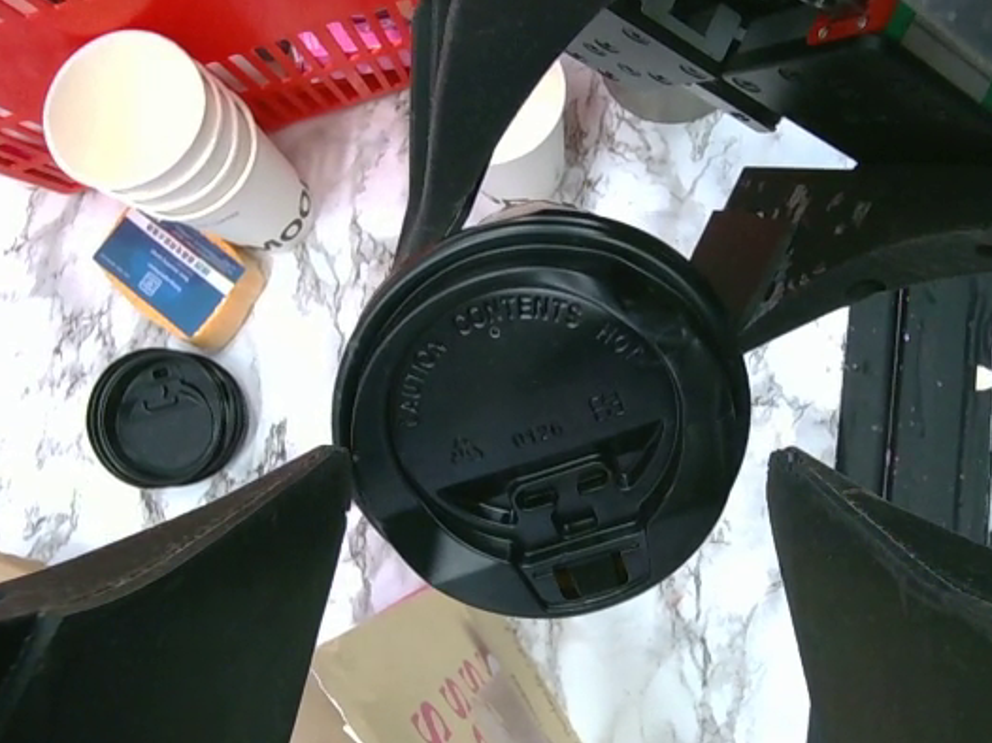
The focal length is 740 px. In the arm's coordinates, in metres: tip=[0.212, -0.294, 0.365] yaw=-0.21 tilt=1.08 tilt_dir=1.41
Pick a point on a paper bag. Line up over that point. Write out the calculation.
Paper bag: at (434, 683)
Going straight down, the gripper lands at: (558, 465)
Gap right in the picture ≈ -0.076 m
Gap up in the picture ≈ -0.078 m
Picture right, in the arm's axes = (cos(yaw), sin(yaw)) = (cos(-0.21), sin(-0.21)) = (0.978, -0.208)
Picture up, in the arm's axes = (-sin(yaw), cos(yaw)) = (0.208, 0.978)
Move = gap right × picture right + gap up × picture up = -0.076 × (0.978, -0.208) + (-0.078) × (0.208, 0.978) = (-0.091, -0.060) m
New position = tip + move = (0.212, -0.294) + (-0.091, -0.060) = (0.121, -0.354) m
Distance to move = √((-0.091)² + (-0.060)²) = 0.109 m
Lined up to begin with (within 0.02 m)? 0.109 ≥ 0.02, so no
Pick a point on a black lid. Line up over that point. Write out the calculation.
Black lid: at (165, 408)
Going straight down, the gripper lands at: (558, 465)
Gap right in the picture ≈ -0.308 m
Gap up in the picture ≈ 0.065 m
Picture right, in the arm's axes = (cos(yaw), sin(yaw)) = (cos(-0.21), sin(-0.21)) = (0.978, -0.208)
Picture up, in the arm's axes = (-sin(yaw), cos(yaw)) = (0.208, 0.978)
Move = gap right × picture right + gap up × picture up = -0.308 × (0.978, -0.208) + 0.065 × (0.208, 0.978) = (-0.288, 0.128) m
New position = tip + move = (0.212, -0.294) + (-0.288, 0.128) = (-0.076, -0.166) m
Distance to move = √((-0.288)² + 0.128²) = 0.315 m
Lined up to begin with (within 0.02 m)? 0.315 ≥ 0.02, so no
